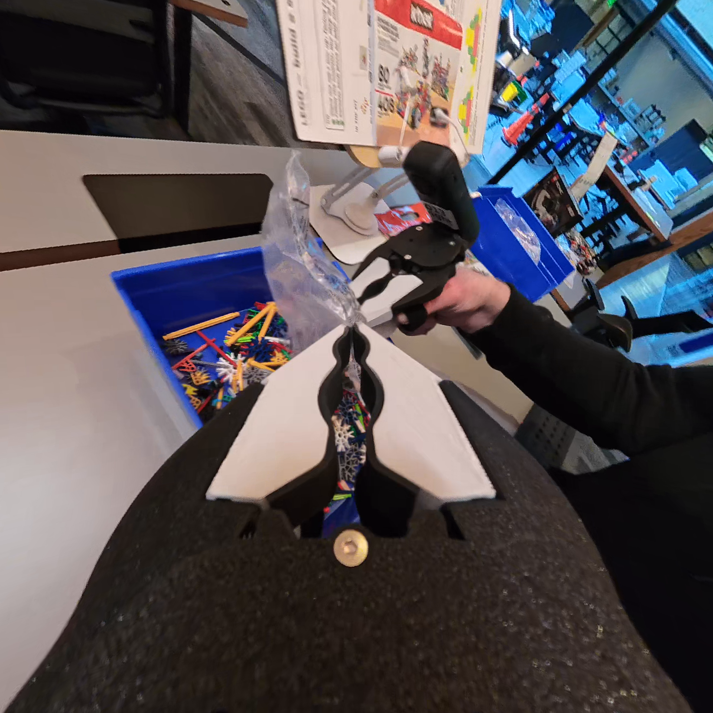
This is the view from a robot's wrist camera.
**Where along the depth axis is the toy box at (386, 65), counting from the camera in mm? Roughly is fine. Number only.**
344

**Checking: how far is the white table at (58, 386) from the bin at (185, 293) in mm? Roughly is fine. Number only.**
133

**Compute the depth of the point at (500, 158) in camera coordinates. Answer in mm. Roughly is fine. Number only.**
4439

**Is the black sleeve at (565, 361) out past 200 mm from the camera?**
Yes

